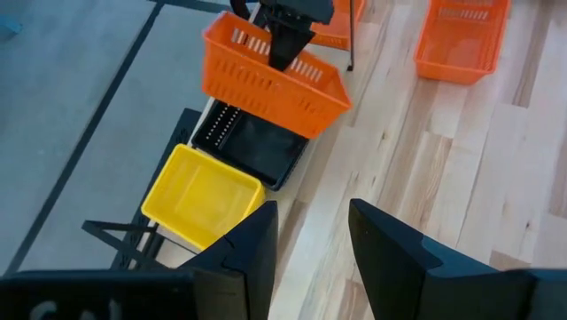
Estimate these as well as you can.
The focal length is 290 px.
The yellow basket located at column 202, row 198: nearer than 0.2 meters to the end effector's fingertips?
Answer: nope
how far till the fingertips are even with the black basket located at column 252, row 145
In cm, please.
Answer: approx. 37 centimeters
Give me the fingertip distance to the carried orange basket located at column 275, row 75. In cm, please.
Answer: approx. 18 centimeters
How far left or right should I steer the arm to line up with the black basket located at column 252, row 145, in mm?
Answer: 68 millimeters to the left
